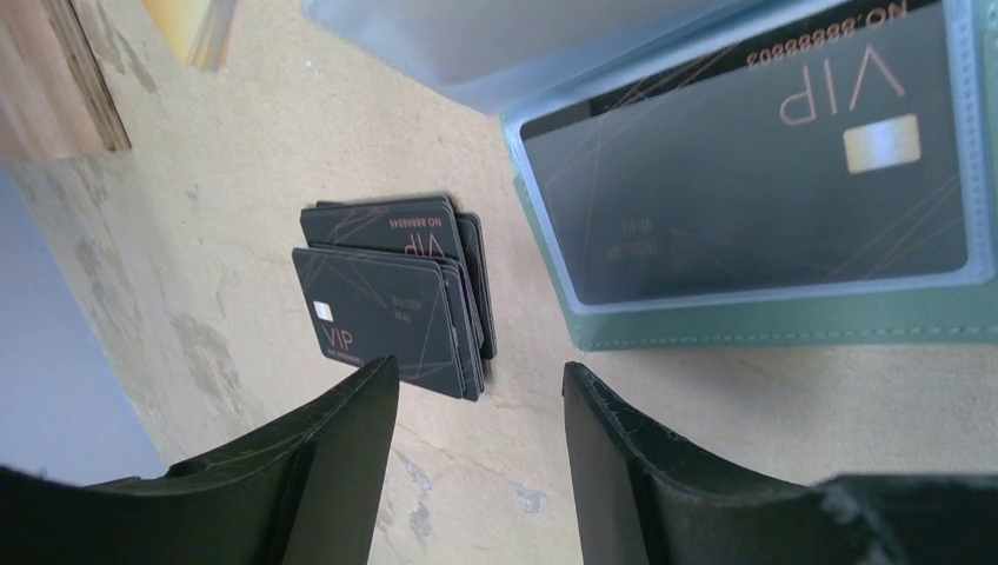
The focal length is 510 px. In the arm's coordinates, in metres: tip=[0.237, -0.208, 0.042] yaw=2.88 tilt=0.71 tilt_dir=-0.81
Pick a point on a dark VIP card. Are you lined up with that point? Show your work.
Dark VIP card: pixel (754, 175)
Where the gripper would land if lowered straight down: (537, 323)
Offset right in the picture ≈ 0.057 m
Offset up in the picture ≈ 0.062 m
Picture right, in the arm's axes = (cos(yaw), sin(yaw)) = (cos(2.88), sin(2.88)) = (-0.966, 0.259)
Picture up, in the arm's axes = (-sin(yaw), cos(yaw)) = (-0.259, -0.966)
Move = offset right × picture right + offset up × picture up = 0.057 × (-0.966, 0.259) + 0.062 × (-0.259, -0.966) = (-0.071, -0.045) m
New position = tip + move = (0.237, -0.208) + (-0.071, -0.045) = (0.166, -0.253) m
Distance to move = √((-0.071)² + (-0.045)²) = 0.084 m
Lined up (within 0.02 m)? 0.084 ≥ 0.02, so no
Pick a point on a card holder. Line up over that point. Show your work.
Card holder: pixel (754, 323)
Where the gripper would land if lowered straight down: (537, 323)
Offset right in the picture ≈ 0.064 m
Offset up in the picture ≈ 0.027 m
Picture right, in the arm's axes = (cos(yaw), sin(yaw)) = (cos(2.88), sin(2.88)) = (-0.966, 0.259)
Picture up, in the arm's axes = (-sin(yaw), cos(yaw)) = (-0.259, -0.966)
Move = offset right × picture right + offset up × picture up = 0.064 × (-0.966, 0.259) + 0.027 × (-0.259, -0.966) = (-0.069, -0.010) m
New position = tip + move = (0.237, -0.208) + (-0.069, -0.010) = (0.168, -0.218) m
Distance to move = √((-0.069)² + (-0.010)²) = 0.070 m
Already lined up (within 0.02 m)? 0.070 ≥ 0.02, so no
